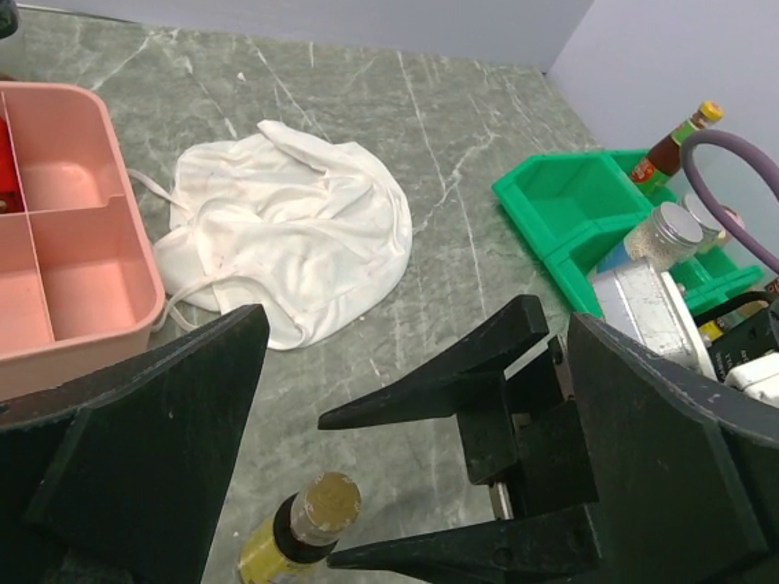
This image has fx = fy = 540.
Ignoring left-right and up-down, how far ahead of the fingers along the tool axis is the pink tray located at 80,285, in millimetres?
162 millimetres
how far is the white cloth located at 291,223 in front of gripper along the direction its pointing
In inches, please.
10.3 inches
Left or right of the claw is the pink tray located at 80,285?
left
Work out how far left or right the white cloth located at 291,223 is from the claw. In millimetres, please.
134 millimetres to the left
